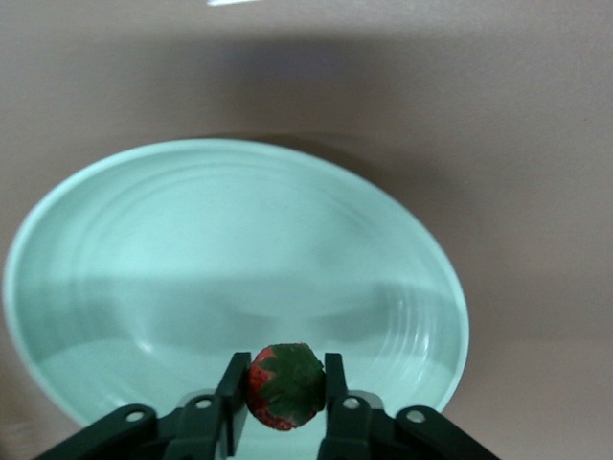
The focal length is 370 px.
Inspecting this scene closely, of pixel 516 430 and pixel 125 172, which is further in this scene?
pixel 516 430

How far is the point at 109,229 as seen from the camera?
0.154 metres

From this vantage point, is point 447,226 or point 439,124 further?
point 447,226

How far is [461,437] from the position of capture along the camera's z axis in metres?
0.099

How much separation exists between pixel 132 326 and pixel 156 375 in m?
0.033

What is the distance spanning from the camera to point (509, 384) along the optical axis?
204 millimetres

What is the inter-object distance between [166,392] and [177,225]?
0.104 metres

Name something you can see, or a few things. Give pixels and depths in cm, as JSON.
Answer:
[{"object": "pale mint-green round plate", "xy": [144, 241], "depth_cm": 16.1}]

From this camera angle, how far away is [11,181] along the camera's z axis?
0.158 m

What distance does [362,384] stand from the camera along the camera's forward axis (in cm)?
19.5

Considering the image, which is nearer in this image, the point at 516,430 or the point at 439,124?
the point at 439,124

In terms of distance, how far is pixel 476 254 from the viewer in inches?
6.54

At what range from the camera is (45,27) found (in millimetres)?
130

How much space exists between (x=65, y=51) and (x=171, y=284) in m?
0.100

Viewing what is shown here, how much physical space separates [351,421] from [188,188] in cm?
10.3

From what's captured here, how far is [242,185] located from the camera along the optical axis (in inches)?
5.78

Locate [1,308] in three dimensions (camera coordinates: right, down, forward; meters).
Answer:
(-0.158, 0.038, 0.189)

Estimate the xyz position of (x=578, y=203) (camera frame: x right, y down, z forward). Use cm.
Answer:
(11.2, -1.3, 15.3)
